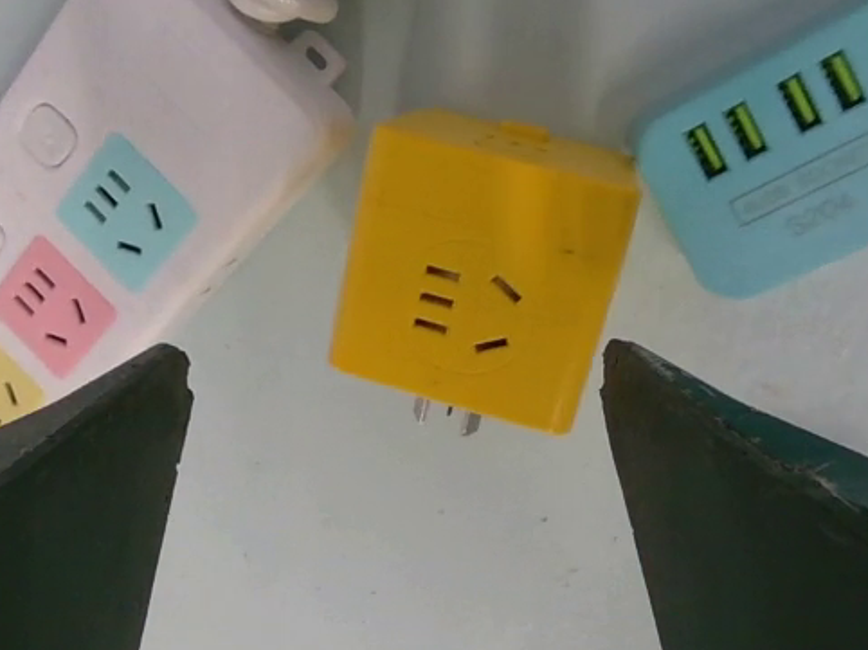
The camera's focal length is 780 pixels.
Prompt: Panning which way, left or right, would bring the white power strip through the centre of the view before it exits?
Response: left

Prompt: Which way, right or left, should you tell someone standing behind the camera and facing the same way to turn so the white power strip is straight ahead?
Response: left

